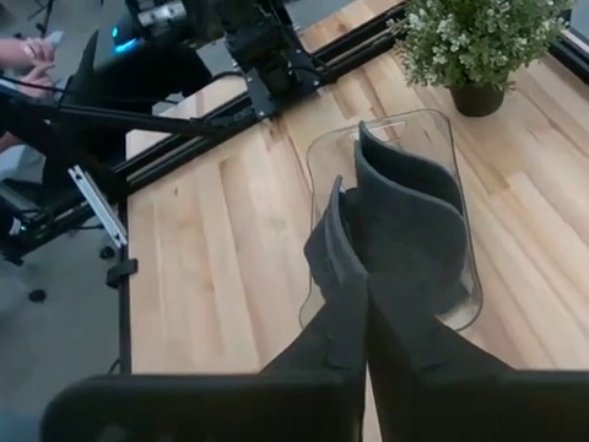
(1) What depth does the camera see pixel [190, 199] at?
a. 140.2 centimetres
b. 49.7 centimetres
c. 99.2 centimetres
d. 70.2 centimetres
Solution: d
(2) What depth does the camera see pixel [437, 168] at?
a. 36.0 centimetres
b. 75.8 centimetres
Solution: a
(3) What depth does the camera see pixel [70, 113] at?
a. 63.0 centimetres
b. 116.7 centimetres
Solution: a
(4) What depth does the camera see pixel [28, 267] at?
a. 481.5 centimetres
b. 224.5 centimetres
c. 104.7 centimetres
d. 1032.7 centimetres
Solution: b
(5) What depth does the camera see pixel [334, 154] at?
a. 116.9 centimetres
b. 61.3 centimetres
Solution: b
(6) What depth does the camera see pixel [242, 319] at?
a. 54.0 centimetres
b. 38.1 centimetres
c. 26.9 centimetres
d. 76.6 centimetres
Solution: a
